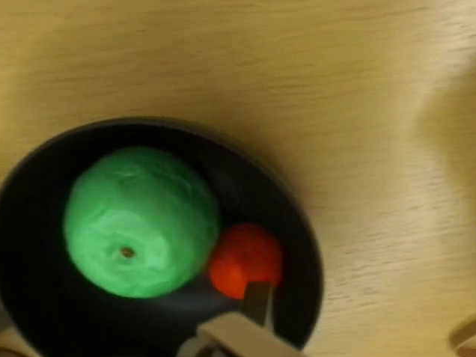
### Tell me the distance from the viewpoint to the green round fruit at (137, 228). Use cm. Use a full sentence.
From the viewpoint of this photo, the green round fruit at (137, 228) is 26.3 centimeters away.

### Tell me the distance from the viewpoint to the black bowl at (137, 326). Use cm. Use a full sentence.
From the viewpoint of this photo, the black bowl at (137, 326) is 34.6 centimeters away.

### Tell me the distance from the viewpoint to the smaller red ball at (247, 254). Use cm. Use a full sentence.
From the viewpoint of this photo, the smaller red ball at (247, 254) is 29.7 centimeters away.

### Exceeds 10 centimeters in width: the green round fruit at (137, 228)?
No.

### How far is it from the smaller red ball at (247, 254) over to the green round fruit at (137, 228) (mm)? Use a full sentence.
Taking depth into account, the smaller red ball at (247, 254) and the green round fruit at (137, 228) are 61 millimeters apart.

